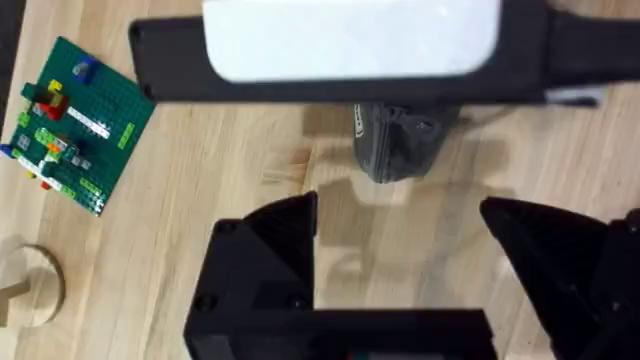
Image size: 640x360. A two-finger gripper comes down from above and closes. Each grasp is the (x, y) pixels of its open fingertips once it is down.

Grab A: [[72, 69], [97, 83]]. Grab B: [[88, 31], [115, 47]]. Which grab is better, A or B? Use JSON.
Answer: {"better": "A", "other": "misses"}

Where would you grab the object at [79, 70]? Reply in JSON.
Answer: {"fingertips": [[74, 62], [100, 78]]}

